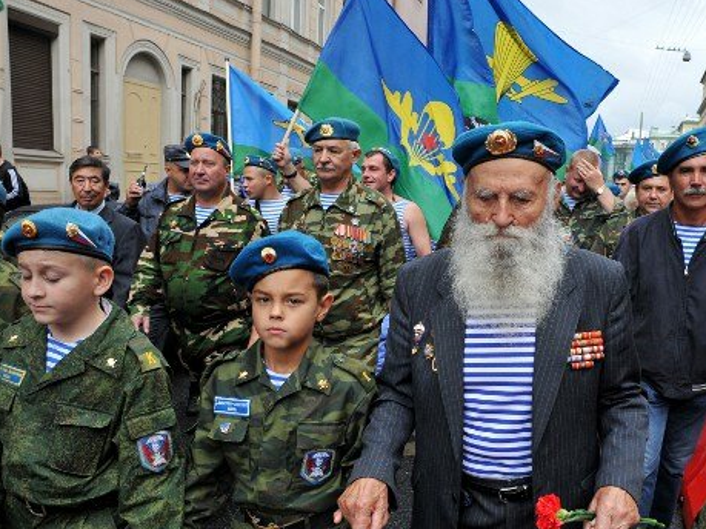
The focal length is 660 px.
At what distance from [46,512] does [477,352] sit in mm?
1400

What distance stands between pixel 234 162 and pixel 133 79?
26.9 feet

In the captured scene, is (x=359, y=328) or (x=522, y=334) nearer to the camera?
(x=522, y=334)

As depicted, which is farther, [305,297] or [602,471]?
[305,297]

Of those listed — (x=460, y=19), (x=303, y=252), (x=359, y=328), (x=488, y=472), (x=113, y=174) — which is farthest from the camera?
(x=113, y=174)

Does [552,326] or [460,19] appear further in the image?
[460,19]

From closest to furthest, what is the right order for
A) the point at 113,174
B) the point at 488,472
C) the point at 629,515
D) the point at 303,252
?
the point at 629,515 → the point at 488,472 → the point at 303,252 → the point at 113,174

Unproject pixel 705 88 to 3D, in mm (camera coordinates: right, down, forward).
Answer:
(38364, -19247, 69655)

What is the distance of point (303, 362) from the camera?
7.42 ft

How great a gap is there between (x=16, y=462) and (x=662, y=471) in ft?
8.96

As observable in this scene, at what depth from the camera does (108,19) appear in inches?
516

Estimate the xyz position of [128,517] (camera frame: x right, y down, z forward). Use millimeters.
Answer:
(-657, 752, 2020)

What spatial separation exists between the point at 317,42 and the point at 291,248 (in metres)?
20.4

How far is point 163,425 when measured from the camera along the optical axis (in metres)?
2.11

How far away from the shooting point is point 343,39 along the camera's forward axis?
5.54 meters

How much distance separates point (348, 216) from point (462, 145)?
224 centimetres

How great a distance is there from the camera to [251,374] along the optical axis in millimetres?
2265

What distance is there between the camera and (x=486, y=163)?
6.33ft

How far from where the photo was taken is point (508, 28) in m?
5.59

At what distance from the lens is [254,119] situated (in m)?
7.53

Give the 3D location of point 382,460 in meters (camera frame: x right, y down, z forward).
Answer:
(0.08, 0.54, 1.80)

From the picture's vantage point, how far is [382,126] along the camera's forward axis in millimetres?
5645

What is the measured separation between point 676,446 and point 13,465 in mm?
2742
